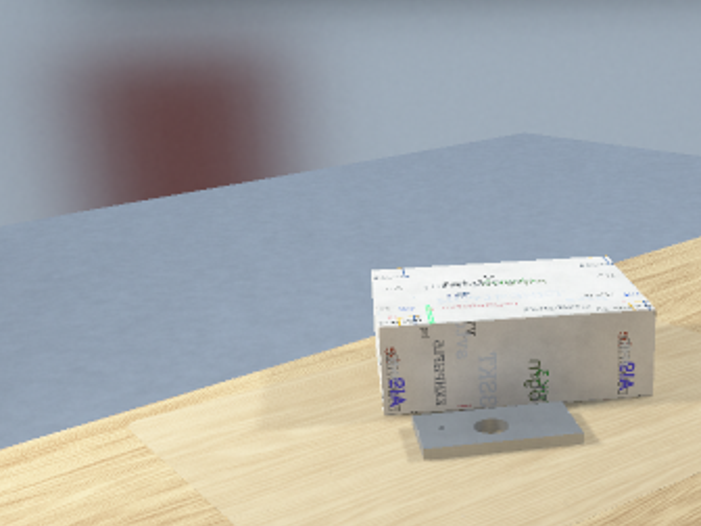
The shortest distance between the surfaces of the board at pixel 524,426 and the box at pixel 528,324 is 0.7 inches.
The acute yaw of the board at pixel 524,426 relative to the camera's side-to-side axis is 4 deg.
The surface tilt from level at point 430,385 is 90 deg.
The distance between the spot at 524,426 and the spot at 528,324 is 3.3 inches.
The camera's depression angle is 15 deg.
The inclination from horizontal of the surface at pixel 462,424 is 1 deg.
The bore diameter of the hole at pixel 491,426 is 1.0 inches.
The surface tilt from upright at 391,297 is 90 deg.
